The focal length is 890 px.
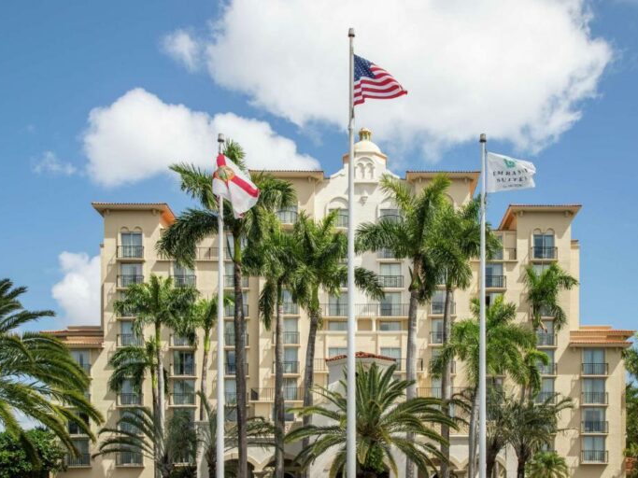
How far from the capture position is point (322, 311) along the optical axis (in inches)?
2638

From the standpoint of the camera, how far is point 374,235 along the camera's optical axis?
144 feet

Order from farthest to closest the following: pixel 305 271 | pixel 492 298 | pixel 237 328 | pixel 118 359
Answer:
1. pixel 492 298
2. pixel 118 359
3. pixel 305 271
4. pixel 237 328

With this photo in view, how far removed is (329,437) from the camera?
3900 centimetres

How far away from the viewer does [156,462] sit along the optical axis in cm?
4710

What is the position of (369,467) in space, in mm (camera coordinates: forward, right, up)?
(39302, 2232, -10106)

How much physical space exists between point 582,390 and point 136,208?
36.6m

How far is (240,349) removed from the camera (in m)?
36.1

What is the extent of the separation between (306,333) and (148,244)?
1410 cm

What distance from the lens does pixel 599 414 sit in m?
66.3

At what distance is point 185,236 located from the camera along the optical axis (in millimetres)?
37465

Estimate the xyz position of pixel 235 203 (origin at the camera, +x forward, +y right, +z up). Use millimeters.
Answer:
(31186, -2917, 1229)

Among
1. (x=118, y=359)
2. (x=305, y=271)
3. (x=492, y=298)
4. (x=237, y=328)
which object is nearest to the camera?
(x=237, y=328)

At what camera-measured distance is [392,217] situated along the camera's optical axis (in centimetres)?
6816

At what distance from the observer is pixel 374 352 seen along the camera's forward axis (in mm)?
64919

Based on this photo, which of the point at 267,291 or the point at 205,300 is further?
the point at 205,300

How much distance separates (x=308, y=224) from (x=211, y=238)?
2534 centimetres

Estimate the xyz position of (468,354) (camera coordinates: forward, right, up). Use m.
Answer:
(45.56, 7.67, -5.92)

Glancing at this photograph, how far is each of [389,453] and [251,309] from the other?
3124 cm

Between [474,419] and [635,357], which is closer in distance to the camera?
[474,419]

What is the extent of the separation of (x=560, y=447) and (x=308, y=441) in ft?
94.1

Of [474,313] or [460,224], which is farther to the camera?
[474,313]

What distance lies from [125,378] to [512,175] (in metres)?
33.7
